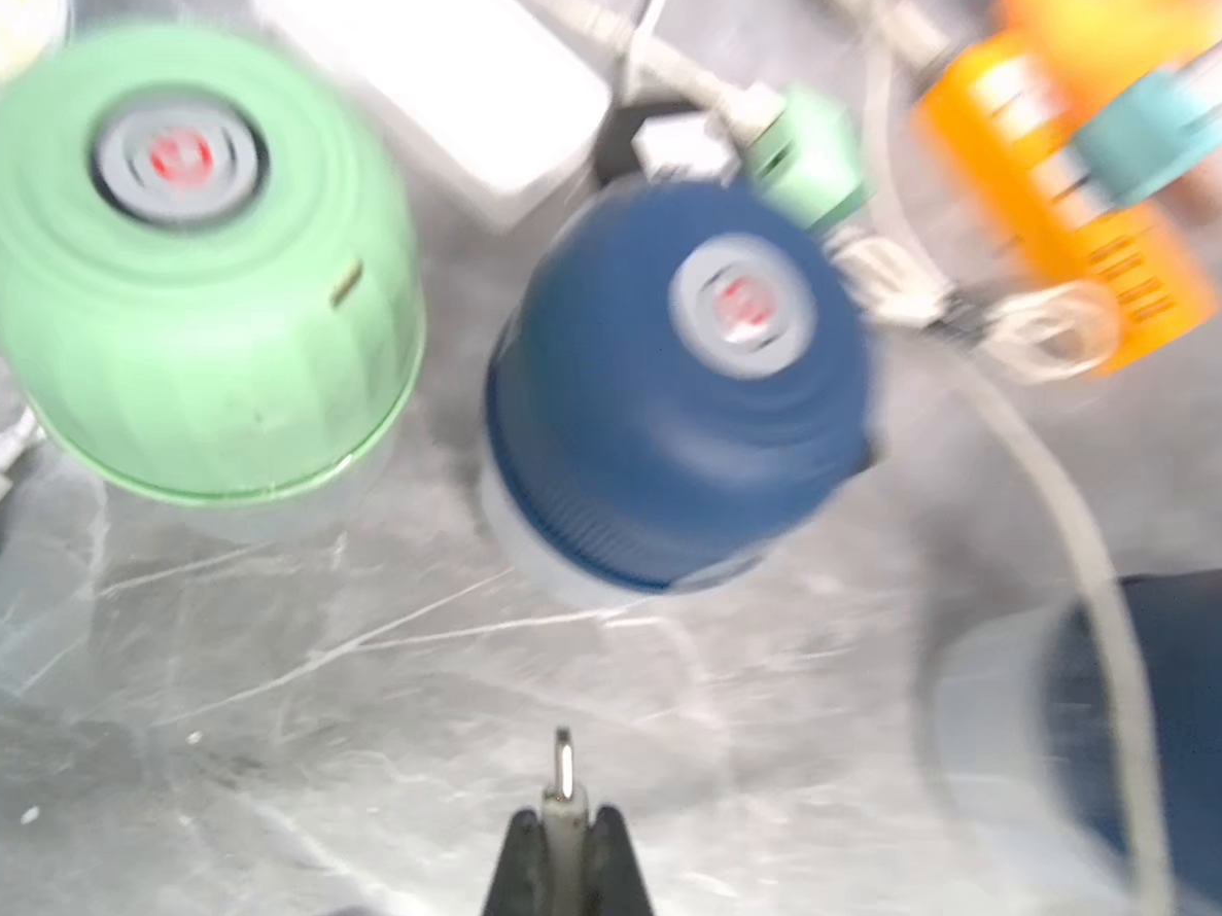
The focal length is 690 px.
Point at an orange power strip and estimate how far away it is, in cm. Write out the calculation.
Position in the image: (994, 124)
Opposite edges: (956, 60), (1168, 341)
Size in pixels = √((1168 − 956)² + (341 − 60)²) = 352 px
True size ≈ 15.6 cm
Distance = focal length × true size ÷ size in pixels = 690 × 15.6 ÷ 352 = 30.6 cm
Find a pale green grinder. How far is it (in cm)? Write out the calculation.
Position in the image: (184, 235)
Opposite edges: (100, 474), (286, 57)
Size in pixels = √((286 − 100)² + (474 − 57)²) = 457 px
True size ≈ 8.2 cm
Distance = focal length × true size ÷ size in pixels = 690 × 8.2 ÷ 457 = 12.4 cm
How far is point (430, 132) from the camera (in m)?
0.256
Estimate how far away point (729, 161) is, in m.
0.268
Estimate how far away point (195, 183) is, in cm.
12.0
